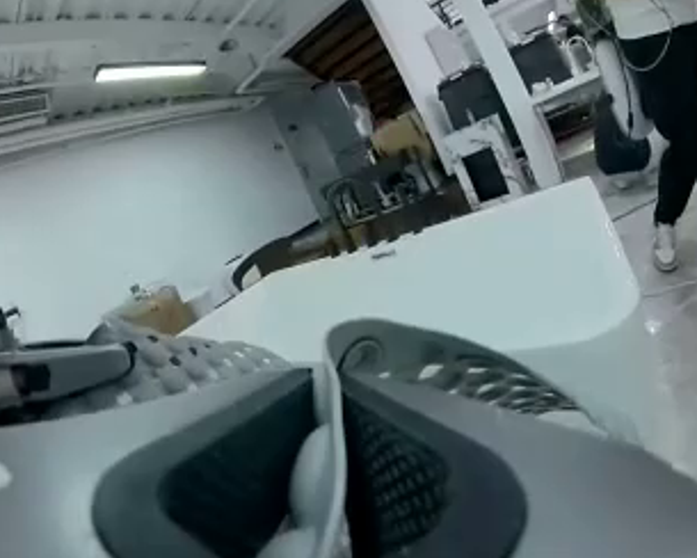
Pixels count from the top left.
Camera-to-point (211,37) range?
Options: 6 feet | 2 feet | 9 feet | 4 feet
9 feet
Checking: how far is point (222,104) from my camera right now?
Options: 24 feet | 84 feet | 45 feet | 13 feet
13 feet
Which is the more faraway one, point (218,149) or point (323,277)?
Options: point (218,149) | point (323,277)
point (218,149)
